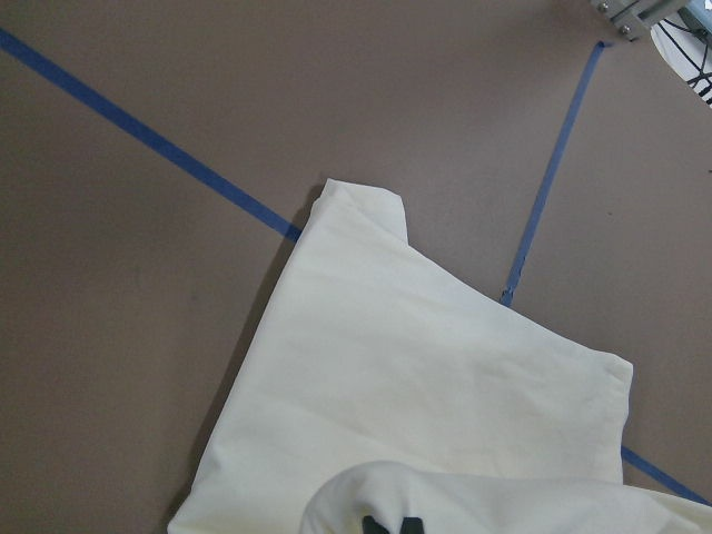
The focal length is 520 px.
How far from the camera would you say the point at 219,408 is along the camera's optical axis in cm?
29.7

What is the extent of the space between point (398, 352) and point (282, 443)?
9.7cm

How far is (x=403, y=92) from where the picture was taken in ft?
1.30

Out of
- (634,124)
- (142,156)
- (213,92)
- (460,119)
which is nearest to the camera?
(142,156)

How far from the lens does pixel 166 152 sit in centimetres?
31.1

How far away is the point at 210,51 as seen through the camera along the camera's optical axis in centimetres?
33.6

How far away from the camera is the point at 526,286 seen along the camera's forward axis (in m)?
0.41

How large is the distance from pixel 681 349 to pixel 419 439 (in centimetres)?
29.6

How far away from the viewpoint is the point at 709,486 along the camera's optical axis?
45.8cm

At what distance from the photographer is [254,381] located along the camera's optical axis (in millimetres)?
307

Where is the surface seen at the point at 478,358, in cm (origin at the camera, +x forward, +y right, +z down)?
(37.6, 8.9, 6.4)

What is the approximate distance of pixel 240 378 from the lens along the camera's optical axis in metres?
0.30

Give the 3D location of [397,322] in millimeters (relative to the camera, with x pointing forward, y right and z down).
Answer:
(354, 28, 36)

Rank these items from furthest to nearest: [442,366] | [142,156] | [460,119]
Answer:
1. [460,119]
2. [442,366]
3. [142,156]

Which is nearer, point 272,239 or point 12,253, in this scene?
point 12,253

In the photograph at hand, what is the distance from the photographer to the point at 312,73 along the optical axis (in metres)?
0.36

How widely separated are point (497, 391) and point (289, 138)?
23.2 cm

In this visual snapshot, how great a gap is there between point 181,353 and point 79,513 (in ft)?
0.30

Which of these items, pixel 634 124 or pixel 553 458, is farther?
pixel 634 124

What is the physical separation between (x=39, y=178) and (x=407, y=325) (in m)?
0.24

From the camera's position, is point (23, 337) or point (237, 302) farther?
point (237, 302)

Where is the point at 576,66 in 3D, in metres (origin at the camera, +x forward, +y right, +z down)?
(0.490, 0.209, -0.194)

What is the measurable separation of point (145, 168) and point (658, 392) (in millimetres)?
449
